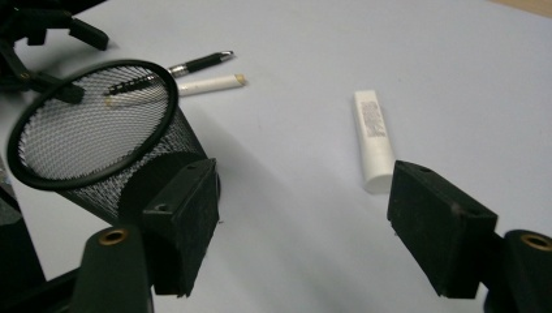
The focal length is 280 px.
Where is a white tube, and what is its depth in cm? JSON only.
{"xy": [376, 151], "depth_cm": 20.4}
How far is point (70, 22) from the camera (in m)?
0.33
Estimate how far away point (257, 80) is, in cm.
29.7
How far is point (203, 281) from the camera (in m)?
0.19
